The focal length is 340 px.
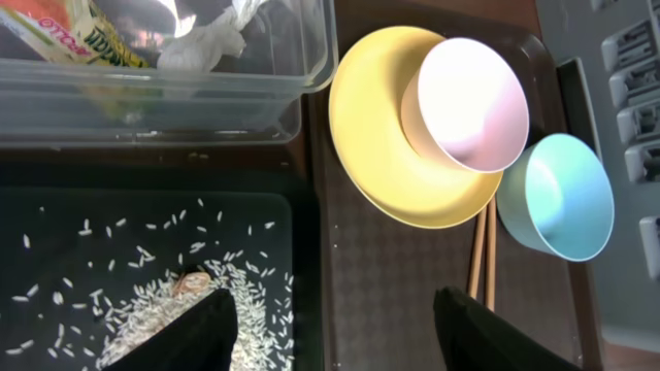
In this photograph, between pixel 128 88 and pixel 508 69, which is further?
pixel 508 69

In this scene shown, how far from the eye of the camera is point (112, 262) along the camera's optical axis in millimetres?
216

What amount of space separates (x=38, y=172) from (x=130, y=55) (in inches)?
3.58

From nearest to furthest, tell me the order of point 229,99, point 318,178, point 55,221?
point 229,99
point 55,221
point 318,178

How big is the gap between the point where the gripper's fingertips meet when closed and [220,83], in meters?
0.120

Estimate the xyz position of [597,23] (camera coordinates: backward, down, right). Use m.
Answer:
(-0.354, -0.175, 0.284)

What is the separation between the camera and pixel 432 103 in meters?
0.327

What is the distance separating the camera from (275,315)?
0.248 meters

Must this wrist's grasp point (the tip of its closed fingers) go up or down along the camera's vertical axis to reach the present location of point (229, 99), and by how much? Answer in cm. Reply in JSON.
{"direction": "up", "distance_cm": 8.2}

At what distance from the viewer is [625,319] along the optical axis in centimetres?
34.3

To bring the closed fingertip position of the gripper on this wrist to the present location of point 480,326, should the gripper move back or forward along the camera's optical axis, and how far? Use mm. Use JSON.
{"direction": "back", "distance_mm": 26}

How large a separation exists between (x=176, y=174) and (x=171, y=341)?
16.6cm

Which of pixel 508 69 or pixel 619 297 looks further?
pixel 619 297

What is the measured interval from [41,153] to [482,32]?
41.1 centimetres

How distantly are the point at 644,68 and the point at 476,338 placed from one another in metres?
0.400

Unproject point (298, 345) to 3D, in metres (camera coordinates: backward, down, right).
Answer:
(-0.251, 0.120, -0.025)

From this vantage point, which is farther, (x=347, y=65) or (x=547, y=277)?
(x=547, y=277)

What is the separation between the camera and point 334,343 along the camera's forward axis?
25.9cm

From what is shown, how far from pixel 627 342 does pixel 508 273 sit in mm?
153

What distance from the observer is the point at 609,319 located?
355mm

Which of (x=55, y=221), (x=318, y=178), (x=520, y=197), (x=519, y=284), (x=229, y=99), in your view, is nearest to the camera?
(x=229, y=99)

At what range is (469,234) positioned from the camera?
1.057ft

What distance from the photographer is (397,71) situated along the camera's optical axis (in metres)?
0.316

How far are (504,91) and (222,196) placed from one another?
10.55 inches

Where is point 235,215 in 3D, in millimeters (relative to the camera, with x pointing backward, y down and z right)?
(-248, 22, -72)

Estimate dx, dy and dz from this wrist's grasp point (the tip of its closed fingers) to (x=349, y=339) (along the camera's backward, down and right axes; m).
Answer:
(-0.169, 0.088, 0.014)

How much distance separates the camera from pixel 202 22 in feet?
0.842
